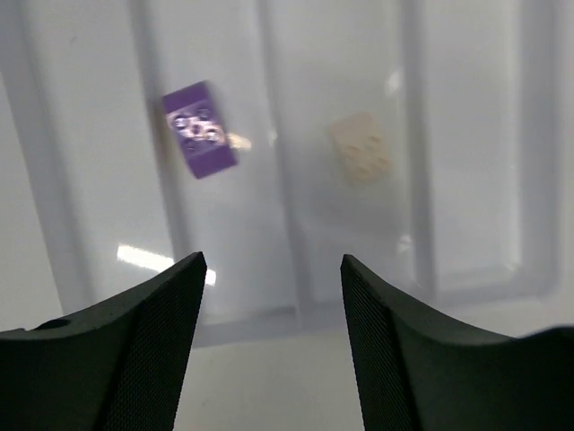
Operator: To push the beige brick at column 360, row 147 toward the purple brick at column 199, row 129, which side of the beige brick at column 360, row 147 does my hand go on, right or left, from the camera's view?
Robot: right
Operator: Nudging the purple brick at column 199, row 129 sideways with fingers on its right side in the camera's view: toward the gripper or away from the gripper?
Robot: away from the gripper
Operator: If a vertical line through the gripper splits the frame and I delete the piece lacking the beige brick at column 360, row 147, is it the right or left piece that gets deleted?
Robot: left
